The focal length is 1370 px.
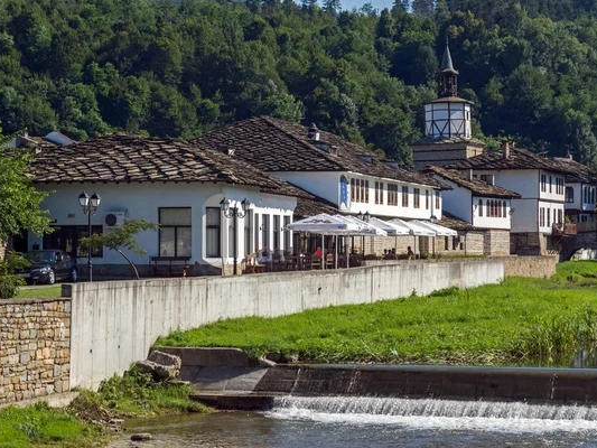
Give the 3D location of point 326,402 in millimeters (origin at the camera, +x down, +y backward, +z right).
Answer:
(3911, -29889, 613)

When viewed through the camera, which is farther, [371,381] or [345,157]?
[345,157]

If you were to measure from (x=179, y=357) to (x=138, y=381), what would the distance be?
1.61 m

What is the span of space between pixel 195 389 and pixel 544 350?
35.4ft

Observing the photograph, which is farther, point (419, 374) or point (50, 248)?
point (50, 248)

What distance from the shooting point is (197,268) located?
47138 millimetres

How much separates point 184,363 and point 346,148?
48.2m

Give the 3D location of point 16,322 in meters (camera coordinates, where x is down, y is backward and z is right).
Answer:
(1.89, -26.40, -5.45)

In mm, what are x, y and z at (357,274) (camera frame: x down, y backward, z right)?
(1674, -44837, 1950)

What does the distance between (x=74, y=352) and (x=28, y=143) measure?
152 feet

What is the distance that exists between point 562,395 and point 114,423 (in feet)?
31.4

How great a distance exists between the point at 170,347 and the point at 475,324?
1177cm

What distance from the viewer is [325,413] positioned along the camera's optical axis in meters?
29.5

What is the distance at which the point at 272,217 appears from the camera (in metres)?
55.8

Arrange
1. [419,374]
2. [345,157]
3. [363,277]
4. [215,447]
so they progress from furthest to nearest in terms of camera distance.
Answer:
[345,157]
[363,277]
[419,374]
[215,447]

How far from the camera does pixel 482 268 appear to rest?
198 feet

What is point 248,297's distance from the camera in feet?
122

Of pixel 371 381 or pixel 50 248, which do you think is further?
pixel 50 248

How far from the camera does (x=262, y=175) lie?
56068mm

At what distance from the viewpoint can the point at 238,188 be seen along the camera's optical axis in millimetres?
49696

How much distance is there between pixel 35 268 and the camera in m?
42.6

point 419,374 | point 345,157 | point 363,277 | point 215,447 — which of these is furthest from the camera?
point 345,157

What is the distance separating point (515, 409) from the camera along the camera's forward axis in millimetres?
28874
